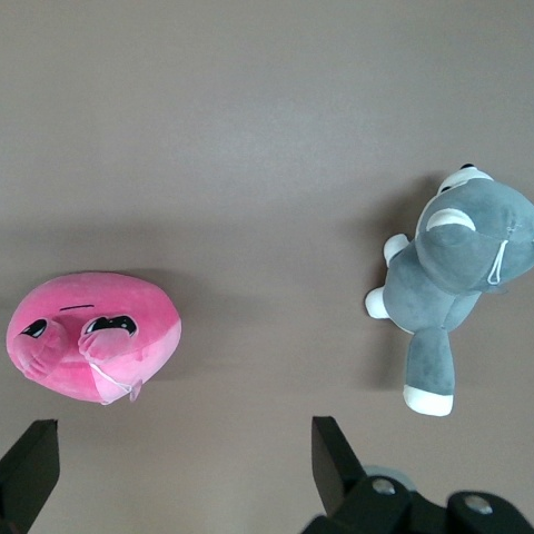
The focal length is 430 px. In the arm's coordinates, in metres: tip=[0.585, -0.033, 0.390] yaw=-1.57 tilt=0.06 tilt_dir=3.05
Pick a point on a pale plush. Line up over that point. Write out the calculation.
Pale plush: pixel (482, 236)
Spot straight below the gripper: (204, 260)
Error right in the image ≈ 0.262 m
Error up in the image ≈ 0.045 m
Image right, in the arm's axes = (cos(yaw), sin(yaw)) = (cos(-1.57), sin(-1.57)) = (0.001, -1.000)
Image up, in the arm's axes = (-sin(yaw), cos(yaw)) = (1.000, 0.001)
Move = error right × image right + error up × image up = 0.262 × (0.001, -1.000) + 0.045 × (1.000, 0.001) = (0.045, -0.262) m
New position = tip + move = (0.585, -0.033) + (0.045, -0.262) = (0.630, -0.295) m
Length of the move = √(0.045² + (-0.262)²) = 0.266 m
Lined up already (within 0.02 m)? 0.266 ≥ 0.02, so no
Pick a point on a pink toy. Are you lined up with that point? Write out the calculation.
Pink toy: pixel (91, 334)
Spot straight below the gripper: (204, 260)
Error right in the image ≈ -0.095 m
Error up in the image ≈ -0.034 m
Image right, in the arm's axes = (cos(yaw), sin(yaw)) = (cos(-1.57), sin(-1.57)) = (0.001, -1.000)
Image up, in the arm's axes = (-sin(yaw), cos(yaw)) = (1.000, 0.001)
Move = error right × image right + error up × image up = -0.095 × (0.001, -1.000) + (-0.034) × (1.000, 0.001) = (-0.034, 0.095) m
New position = tip + move = (0.585, -0.033) + (-0.034, 0.095) = (0.551, 0.062) m
Length of the move = √((-0.034)² + 0.095²) = 0.101 m
Lined up (within 0.02 m)? 0.101 ≥ 0.02, so no
